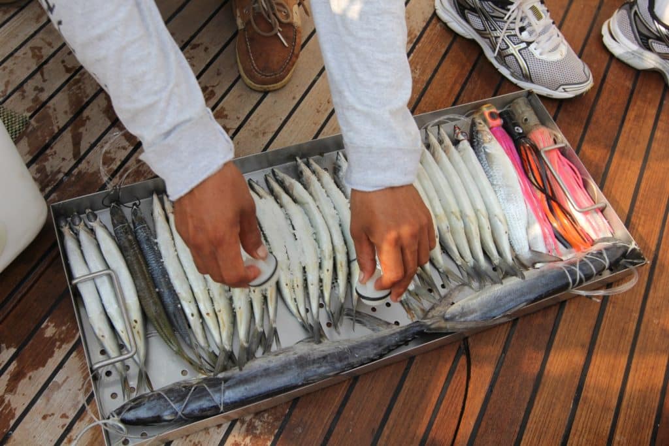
Input: Which is largest, the tray handle at (x=124, y=317) or the orange skirted lure at (x=546, y=188)? Answer in a sentence.
Output: Regardless of how they appear in the image, the bigger of the tray handle at (x=124, y=317) and the orange skirted lure at (x=546, y=188) is the orange skirted lure.
Input: I need to know which of the orange skirted lure at (x=546, y=188) and the tray handle at (x=124, y=317) is farther from the camera. Answer in a sentence.
Output: Out of the orange skirted lure at (x=546, y=188) and the tray handle at (x=124, y=317), the one further from the camera is the orange skirted lure.
